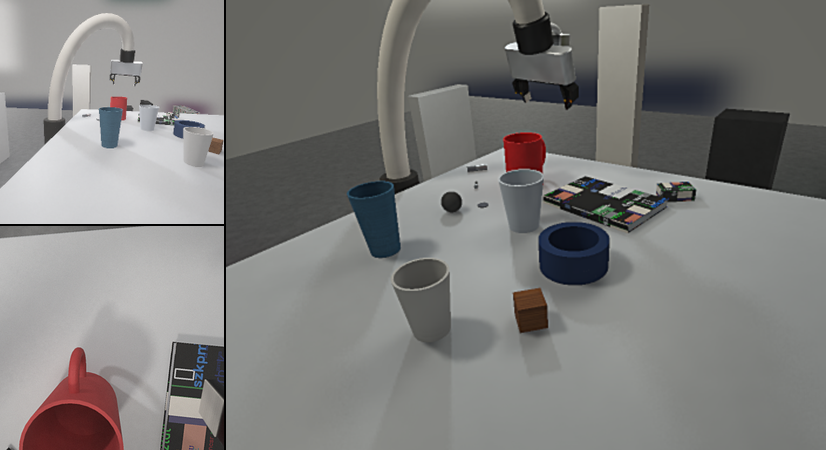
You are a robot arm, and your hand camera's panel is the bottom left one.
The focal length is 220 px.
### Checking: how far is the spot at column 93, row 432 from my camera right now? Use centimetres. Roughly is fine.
28

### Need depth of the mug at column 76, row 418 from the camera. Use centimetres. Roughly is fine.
28

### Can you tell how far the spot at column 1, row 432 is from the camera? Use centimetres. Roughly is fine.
28

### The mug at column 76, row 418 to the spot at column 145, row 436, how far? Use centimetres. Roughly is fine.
9

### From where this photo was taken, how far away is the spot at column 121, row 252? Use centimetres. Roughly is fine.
28

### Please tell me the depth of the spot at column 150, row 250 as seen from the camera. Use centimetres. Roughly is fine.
28

